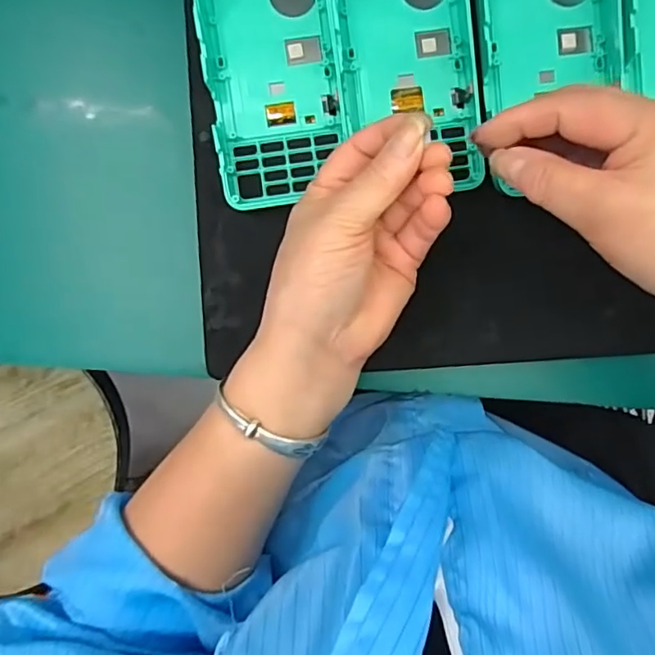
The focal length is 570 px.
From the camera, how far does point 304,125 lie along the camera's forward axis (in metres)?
0.329

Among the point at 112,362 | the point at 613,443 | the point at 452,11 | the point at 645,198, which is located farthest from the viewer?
the point at 112,362

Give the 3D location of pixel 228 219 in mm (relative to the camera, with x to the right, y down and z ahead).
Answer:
(-58, -64, 337)

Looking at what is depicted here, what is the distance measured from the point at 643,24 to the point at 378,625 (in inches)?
13.25

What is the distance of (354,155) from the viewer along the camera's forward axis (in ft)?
0.896

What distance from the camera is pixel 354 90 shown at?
32.4cm

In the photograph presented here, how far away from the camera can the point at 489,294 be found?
0.331 metres

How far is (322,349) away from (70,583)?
0.557ft

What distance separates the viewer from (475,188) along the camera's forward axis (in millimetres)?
316

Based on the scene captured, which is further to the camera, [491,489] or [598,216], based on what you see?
[491,489]

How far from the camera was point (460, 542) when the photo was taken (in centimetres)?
21.3

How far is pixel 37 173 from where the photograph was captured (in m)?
0.573

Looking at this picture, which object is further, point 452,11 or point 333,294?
point 452,11

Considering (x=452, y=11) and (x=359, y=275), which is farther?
(x=452, y=11)

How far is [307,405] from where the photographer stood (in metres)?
0.270

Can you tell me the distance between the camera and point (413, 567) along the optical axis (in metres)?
0.180

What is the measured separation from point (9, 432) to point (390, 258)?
51.8 centimetres

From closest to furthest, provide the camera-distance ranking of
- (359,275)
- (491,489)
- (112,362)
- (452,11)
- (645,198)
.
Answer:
1. (645,198)
2. (491,489)
3. (359,275)
4. (452,11)
5. (112,362)

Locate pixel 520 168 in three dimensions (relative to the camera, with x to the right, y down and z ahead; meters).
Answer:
(0.084, -0.070, 0.242)

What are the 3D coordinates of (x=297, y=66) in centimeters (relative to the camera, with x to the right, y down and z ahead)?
(-1.7, -15.3, 32.7)

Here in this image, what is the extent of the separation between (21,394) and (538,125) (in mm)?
585

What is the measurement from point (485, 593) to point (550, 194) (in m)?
0.155

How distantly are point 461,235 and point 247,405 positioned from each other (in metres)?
0.153
